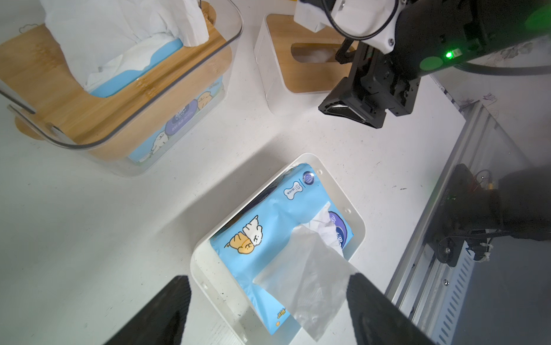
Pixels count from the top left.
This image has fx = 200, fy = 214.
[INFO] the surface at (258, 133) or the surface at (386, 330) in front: surface at (386, 330)
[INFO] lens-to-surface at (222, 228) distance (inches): 8
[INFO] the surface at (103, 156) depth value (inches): 6
